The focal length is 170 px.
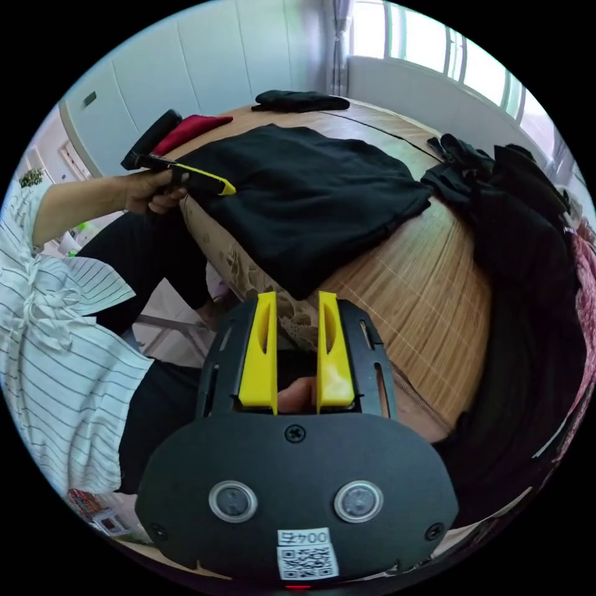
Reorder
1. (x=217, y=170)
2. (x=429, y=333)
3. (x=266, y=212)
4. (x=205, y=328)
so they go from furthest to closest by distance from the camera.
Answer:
1. (x=205, y=328)
2. (x=217, y=170)
3. (x=266, y=212)
4. (x=429, y=333)

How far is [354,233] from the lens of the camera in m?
0.222

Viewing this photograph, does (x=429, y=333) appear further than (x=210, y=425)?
Yes

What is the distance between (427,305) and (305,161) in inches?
14.49

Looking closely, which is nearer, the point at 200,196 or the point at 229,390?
the point at 229,390

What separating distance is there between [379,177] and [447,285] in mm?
239

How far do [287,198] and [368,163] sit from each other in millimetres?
243

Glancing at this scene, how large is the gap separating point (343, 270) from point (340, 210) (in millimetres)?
96

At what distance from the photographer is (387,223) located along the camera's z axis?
230mm

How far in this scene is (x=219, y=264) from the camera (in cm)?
33.8

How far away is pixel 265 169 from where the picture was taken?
292 millimetres

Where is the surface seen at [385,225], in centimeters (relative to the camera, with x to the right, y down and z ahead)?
(13.4, -11.9, 22.8)

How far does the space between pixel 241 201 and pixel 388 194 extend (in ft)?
0.876

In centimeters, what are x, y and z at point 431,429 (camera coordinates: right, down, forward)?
(19.6, 18.5, 16.5)

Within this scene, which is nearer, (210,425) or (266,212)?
(210,425)

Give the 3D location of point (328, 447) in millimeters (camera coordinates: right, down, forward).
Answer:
(9, 44, 41)

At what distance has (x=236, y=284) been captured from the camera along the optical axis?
0.317 metres

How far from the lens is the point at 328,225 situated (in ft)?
0.756

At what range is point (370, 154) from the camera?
1.049ft

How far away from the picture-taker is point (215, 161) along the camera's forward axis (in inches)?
13.48

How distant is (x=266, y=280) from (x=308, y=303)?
2.94 inches

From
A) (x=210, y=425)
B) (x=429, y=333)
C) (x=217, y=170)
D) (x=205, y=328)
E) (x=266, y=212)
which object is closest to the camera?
(x=210, y=425)

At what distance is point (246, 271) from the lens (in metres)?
0.276
